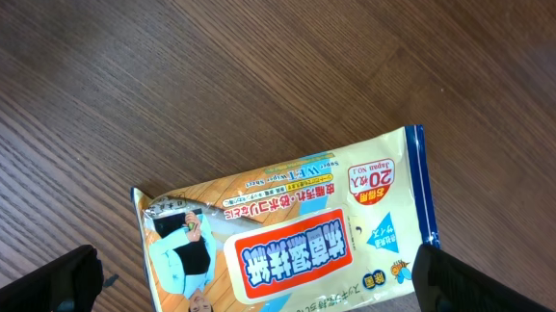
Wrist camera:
Looking down the gripper's axis, the fingertips are behind the packet by 0.094 m.
With respect to the gripper tips, the lateral displacement of the packet is 0.017 m right.
